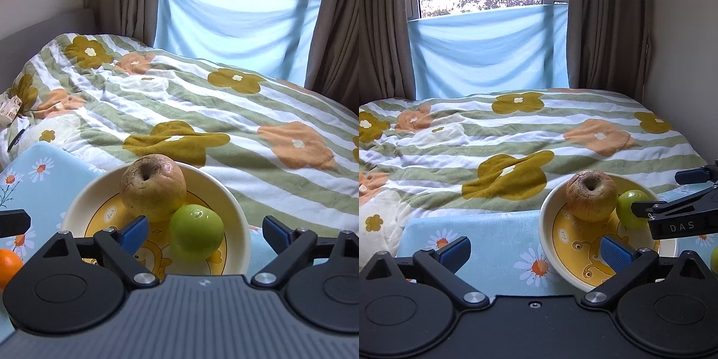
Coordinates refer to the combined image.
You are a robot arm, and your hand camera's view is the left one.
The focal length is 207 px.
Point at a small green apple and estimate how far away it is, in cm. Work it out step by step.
Pixel: (197, 232)
Opposite edges: (168, 233), (224, 233)
Apparent size = 224 - 168 = 56 px
Actual size ≈ 5.2 cm
Distance from the camera = focal length × actual size / apparent size = 207 × 5.2 / 56 = 19.2 cm
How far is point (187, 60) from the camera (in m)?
1.00
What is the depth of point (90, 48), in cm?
91.5
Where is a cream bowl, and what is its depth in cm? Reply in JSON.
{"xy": [237, 209], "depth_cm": 21.3}
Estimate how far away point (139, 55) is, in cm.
107.0
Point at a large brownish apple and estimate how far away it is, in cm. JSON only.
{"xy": [153, 187], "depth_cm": 18.7}
